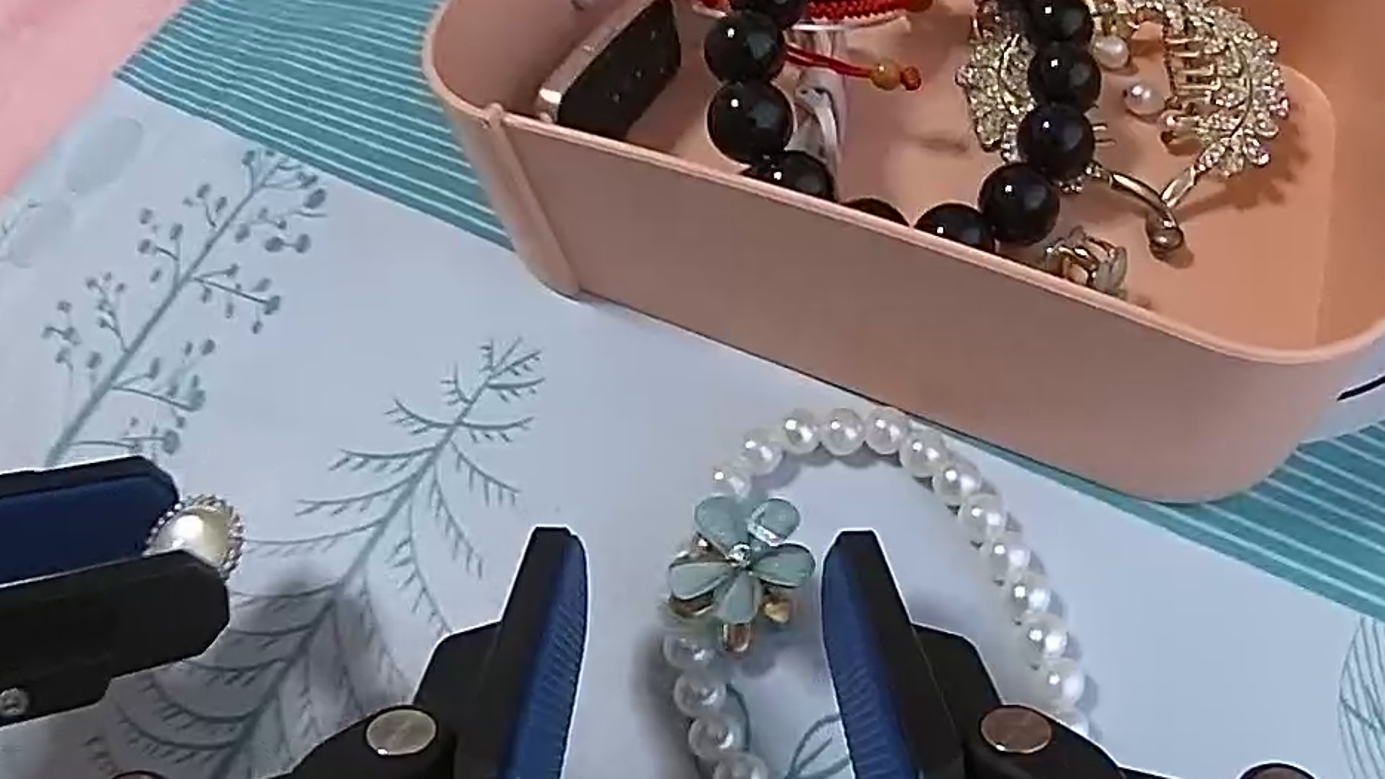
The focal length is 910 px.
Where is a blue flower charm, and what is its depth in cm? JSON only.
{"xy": [743, 567], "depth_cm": 13.6}
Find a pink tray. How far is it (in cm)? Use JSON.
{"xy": [1188, 386], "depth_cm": 10.8}
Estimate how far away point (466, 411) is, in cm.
17.2
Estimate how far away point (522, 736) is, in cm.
8.2
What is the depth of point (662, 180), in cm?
13.4
